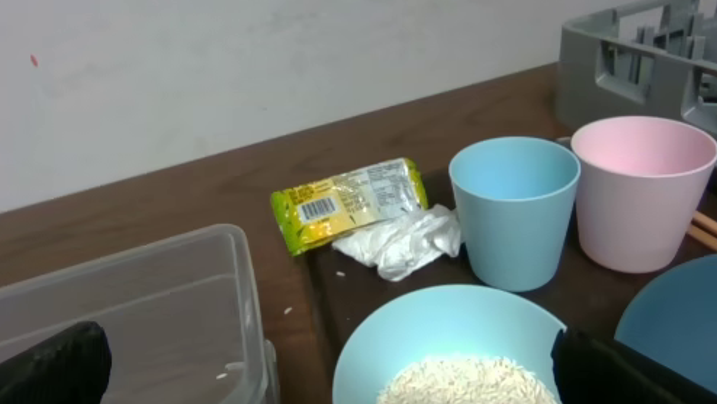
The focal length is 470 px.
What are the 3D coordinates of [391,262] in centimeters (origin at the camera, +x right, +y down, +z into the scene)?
(2.3, 4.3, 34.3)

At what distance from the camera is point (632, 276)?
0.315 meters

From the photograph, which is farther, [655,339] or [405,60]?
[405,60]

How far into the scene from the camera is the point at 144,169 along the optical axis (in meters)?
0.584

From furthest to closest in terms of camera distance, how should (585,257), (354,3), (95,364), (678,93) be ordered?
(354,3), (678,93), (585,257), (95,364)

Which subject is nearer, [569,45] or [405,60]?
[569,45]

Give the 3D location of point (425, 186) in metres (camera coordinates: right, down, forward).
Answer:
(0.063, -0.015, 0.449)

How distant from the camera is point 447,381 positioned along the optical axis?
0.842 feet

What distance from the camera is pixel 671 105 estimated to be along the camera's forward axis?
372 millimetres

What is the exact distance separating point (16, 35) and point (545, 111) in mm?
585

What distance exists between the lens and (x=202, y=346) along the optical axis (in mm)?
306

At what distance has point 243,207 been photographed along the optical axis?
0.479 metres

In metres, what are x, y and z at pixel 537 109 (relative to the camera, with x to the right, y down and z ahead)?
(0.206, -0.107, 0.550)

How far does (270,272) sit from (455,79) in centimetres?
39.1

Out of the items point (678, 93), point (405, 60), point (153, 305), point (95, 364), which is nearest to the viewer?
point (95, 364)

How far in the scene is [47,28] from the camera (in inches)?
18.87

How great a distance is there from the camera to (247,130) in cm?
59.4

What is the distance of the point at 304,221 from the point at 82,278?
0.532 ft

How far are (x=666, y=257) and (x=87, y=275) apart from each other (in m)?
0.353

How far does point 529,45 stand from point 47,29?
586mm

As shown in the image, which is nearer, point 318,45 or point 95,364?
point 95,364

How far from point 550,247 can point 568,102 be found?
0.829ft

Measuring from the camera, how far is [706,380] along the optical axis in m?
0.244
